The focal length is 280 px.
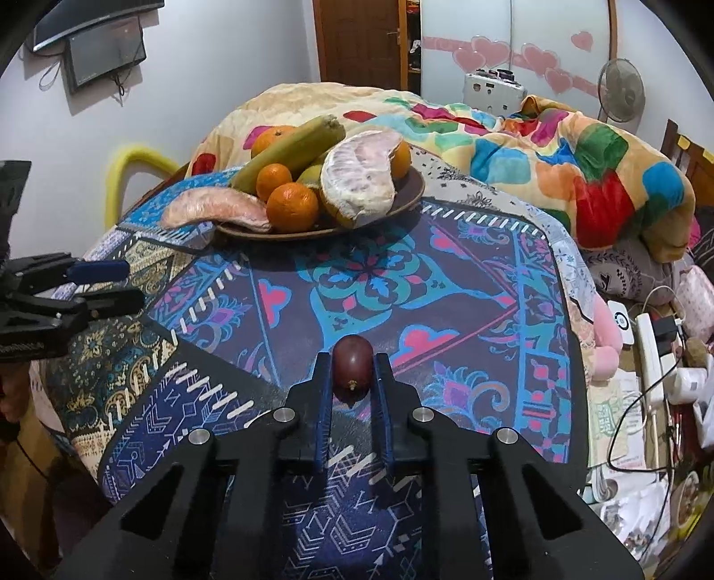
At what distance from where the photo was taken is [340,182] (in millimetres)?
165

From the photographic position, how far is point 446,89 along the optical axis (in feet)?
4.65

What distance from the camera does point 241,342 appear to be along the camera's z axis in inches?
5.68

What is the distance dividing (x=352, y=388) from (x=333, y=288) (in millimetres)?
71

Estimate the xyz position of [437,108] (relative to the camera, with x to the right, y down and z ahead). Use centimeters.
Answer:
(30.6, -65.3, 76.3)

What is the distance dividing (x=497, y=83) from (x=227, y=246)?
1.67 metres

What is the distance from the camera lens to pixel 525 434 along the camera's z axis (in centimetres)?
9.8

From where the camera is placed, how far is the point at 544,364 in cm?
12.0

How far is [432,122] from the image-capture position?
57.3 centimetres

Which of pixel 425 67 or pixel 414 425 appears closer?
pixel 414 425

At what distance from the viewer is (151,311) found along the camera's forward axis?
0.545 feet

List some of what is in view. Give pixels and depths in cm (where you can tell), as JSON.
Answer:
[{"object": "power strip", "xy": [651, 352]}, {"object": "banana", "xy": [290, 149], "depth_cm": 20.7}, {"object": "patterned cloth", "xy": [446, 304], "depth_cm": 15.5}, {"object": "brown plate", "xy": [411, 188], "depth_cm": 22.5}, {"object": "colourful blanket", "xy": [557, 151], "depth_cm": 45.8}, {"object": "yellow padded rail", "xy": [122, 158]}]

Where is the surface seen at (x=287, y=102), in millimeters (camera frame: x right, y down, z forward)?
(-168, -528, 606)

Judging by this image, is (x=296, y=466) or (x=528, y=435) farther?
(x=528, y=435)

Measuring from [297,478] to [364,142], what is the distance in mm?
218

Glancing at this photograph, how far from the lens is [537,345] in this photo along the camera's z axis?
5.05 inches

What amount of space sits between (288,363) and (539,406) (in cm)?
13.0

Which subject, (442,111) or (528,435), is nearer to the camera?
(528,435)
